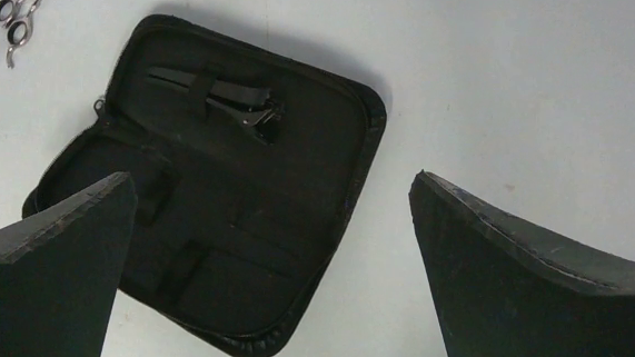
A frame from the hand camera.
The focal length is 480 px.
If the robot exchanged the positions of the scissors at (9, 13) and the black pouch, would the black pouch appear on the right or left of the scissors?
left

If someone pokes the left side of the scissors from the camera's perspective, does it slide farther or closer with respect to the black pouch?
closer

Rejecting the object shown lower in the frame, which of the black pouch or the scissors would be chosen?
the scissors

